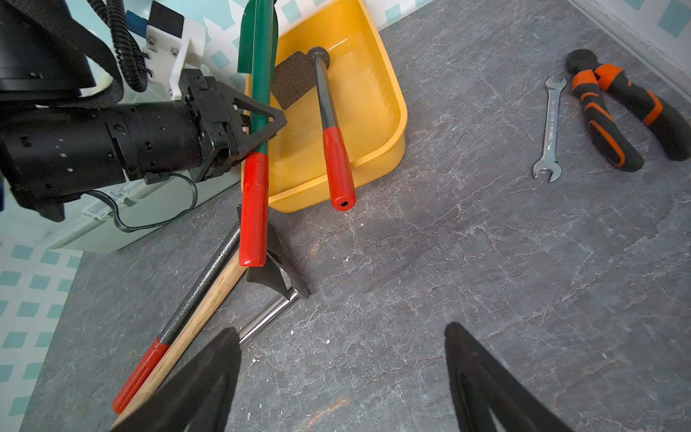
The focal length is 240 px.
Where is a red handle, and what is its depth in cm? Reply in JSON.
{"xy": [255, 182], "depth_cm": 24.4}
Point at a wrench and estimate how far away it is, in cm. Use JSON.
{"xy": [548, 164], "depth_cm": 26.5}
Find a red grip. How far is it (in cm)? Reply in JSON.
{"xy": [342, 188], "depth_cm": 24.2}
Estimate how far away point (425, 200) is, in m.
0.31
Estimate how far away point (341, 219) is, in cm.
35.1
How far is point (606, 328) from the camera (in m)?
0.20
